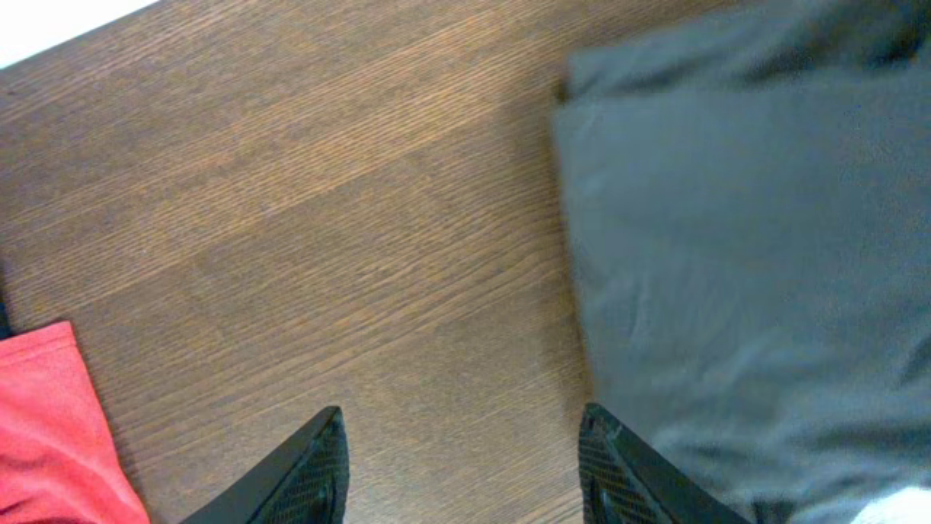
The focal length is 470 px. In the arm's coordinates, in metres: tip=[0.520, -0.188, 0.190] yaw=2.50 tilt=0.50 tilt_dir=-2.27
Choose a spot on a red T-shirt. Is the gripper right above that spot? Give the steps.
Red T-shirt: pixel (63, 479)
Spot straight below the gripper: (454, 330)
Gap right in the picture ~ -0.223 m
Gap up in the picture ~ -0.086 m
Picture right, in the arm's axes = (cos(yaw), sin(yaw)) = (cos(2.50), sin(2.50)) = (-0.801, 0.598)
Picture up, in the arm's axes = (-sin(yaw), cos(yaw)) = (-0.598, -0.801)
Move = gap right * picture right + gap up * picture up = -0.223 * (-0.801, 0.598) + (-0.086) * (-0.598, -0.801) = (0.230, -0.064) m
Target = tip + move = (0.520, -0.188) + (0.230, -0.064) = (0.750, -0.252) m
Distance to move = sqrt(0.230**2 + (-0.064)**2) = 0.239 m
Lined up (within 0.02 m)? 0.239 >= 0.02, so no
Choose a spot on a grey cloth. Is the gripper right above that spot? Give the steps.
Grey cloth: pixel (742, 125)
Spot straight below the gripper: (454, 330)
Gap right in the picture ~ 0.177 m
Gap up in the picture ~ 0.127 m
Picture right, in the arm's axes = (cos(yaw), sin(yaw)) = (cos(2.50), sin(2.50)) = (-0.801, 0.598)
Picture up, in the arm's axes = (-sin(yaw), cos(yaw)) = (-0.598, -0.801)
Move = gap right * picture right + gap up * picture up = 0.177 * (-0.801, 0.598) + 0.127 * (-0.598, -0.801) = (-0.218, 0.004) m
Target = tip + move = (0.520, -0.188) + (-0.218, 0.004) = (0.302, -0.184) m
Distance to move = sqrt((-0.218)**2 + 0.004**2) = 0.218 m
Lined up (within 0.02 m)? 0.218 >= 0.02, so no
